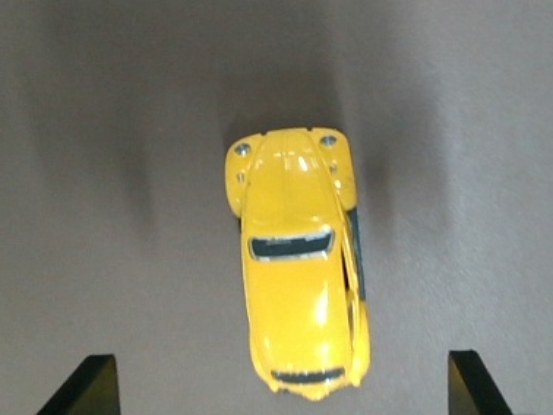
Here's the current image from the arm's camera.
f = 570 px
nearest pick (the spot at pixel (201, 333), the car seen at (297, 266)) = The car seen at (297, 266)
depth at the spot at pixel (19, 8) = 0.211 metres
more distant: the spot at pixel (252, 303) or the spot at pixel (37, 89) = The spot at pixel (37, 89)
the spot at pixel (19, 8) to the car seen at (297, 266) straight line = 0.142 metres
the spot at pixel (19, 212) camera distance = 0.229 metres
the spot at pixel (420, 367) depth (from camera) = 0.225 metres
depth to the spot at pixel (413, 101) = 0.201 metres
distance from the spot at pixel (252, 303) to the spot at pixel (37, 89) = 0.116 metres
